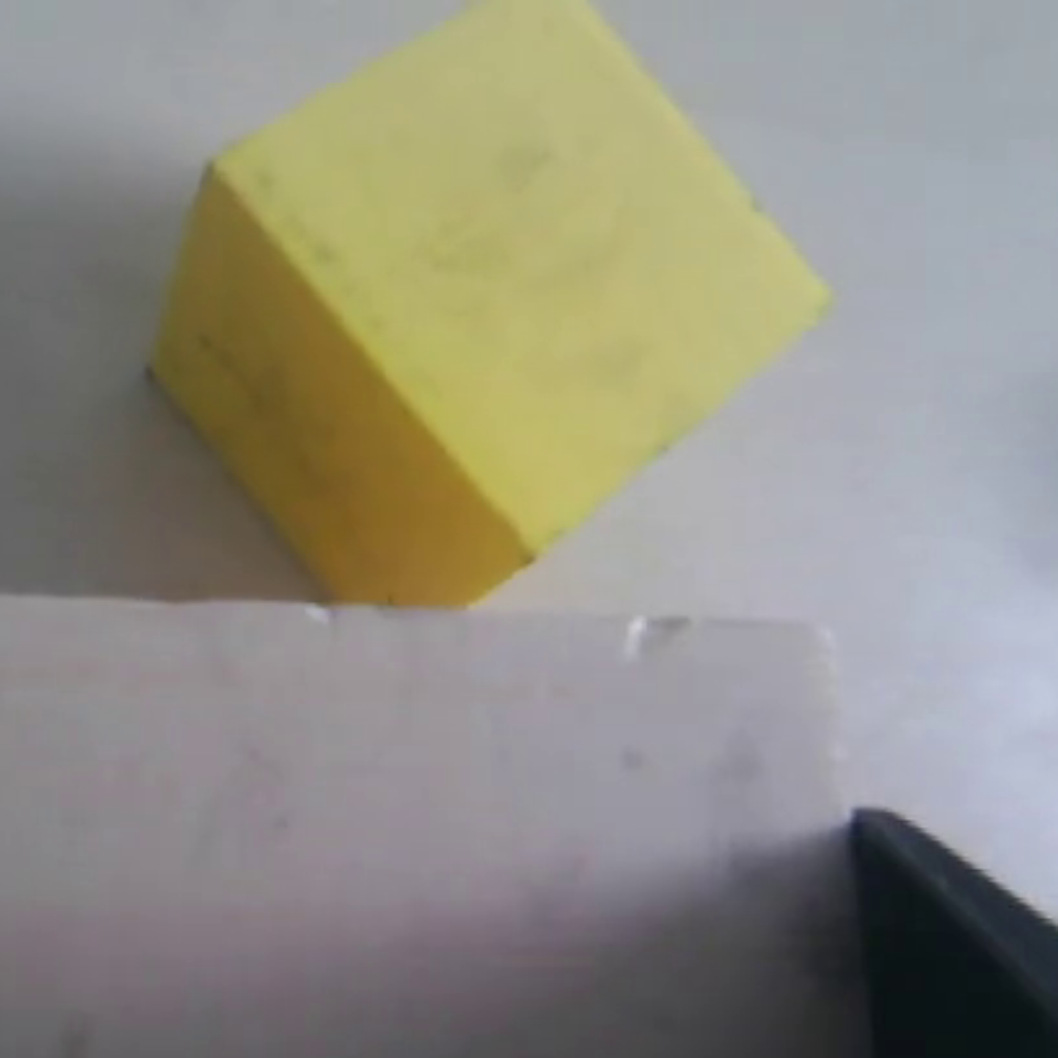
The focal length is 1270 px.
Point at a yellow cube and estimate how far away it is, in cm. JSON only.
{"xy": [477, 278], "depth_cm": 12.7}
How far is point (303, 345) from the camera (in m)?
0.132
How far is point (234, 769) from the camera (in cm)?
10.0
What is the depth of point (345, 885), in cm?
9.9
